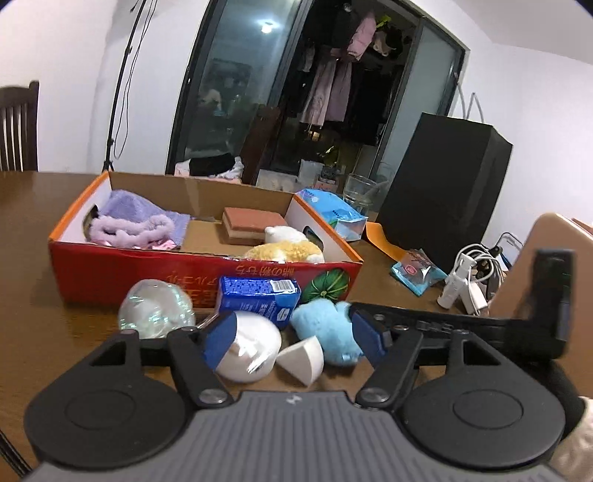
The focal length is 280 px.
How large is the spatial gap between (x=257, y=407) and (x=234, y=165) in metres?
1.630

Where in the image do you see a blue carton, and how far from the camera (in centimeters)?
(259, 297), 23.6 centimeters

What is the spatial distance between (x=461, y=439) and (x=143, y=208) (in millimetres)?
394

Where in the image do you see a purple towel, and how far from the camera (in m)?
[137, 211], 0.326 m

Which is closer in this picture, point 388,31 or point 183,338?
point 183,338

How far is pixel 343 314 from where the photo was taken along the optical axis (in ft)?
0.894

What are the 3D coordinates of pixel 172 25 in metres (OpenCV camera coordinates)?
(-0.743, -1.350, 1.140)

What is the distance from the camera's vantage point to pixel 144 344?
0.285ft

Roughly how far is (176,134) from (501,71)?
10.206 feet

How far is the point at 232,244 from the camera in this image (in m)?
0.391

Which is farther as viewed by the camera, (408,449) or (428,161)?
(428,161)

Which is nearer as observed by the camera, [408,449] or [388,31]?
[408,449]

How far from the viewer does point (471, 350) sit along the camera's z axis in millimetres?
79

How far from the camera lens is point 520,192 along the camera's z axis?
1.793m

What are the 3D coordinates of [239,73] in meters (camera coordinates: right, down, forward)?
(-0.383, -1.194, 1.594)

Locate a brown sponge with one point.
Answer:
[252,219]

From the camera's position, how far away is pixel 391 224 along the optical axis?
2.068 ft

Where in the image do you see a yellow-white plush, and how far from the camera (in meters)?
(285,248), 0.315 meters

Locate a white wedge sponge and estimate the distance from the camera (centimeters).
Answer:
(302, 358), 21.7 centimeters

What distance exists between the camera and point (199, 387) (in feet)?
0.208

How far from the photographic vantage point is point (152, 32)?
1.117m

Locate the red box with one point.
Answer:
[207,274]

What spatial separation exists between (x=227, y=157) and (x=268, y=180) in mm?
1644
